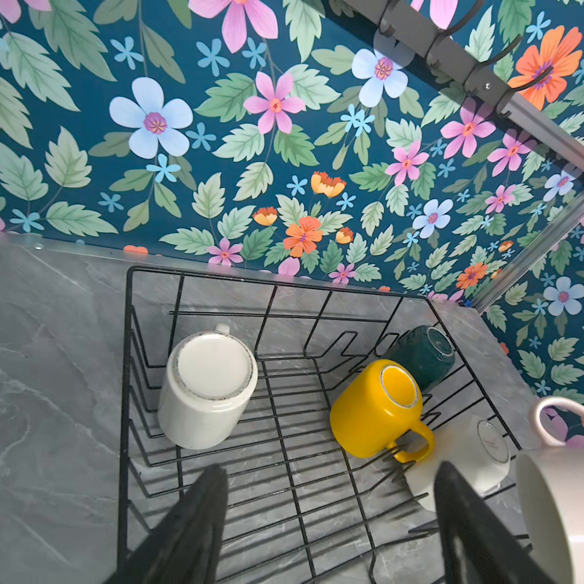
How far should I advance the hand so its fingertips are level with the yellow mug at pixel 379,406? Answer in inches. Approx. 8.0 in.
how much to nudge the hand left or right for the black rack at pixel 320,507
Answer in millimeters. Left 17 mm.
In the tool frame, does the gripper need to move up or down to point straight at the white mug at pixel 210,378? Down.
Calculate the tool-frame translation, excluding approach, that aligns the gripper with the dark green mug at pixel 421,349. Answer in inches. Right 4.5 in / down 6.8 in.
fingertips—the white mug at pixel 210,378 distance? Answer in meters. Approx. 0.234 m.
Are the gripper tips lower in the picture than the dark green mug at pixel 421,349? Yes.
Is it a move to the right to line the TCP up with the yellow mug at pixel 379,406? Yes.
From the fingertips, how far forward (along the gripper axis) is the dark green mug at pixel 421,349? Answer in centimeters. Approx. 29.6 cm.
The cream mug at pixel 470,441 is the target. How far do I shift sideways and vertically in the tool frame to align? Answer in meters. Right 0.149 m / down 0.212 m.
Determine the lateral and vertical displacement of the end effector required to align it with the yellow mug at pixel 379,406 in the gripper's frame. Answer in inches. Right 1.8 in / down 6.9 in.
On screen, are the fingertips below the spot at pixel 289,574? No.
